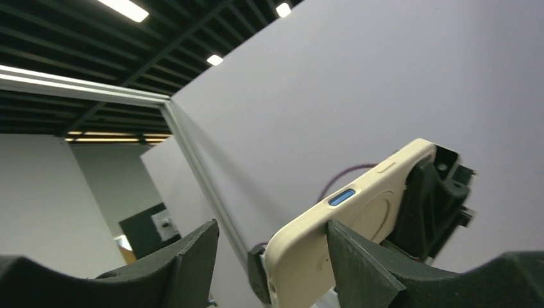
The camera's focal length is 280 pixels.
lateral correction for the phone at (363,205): Right
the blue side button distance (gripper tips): 4.0 cm
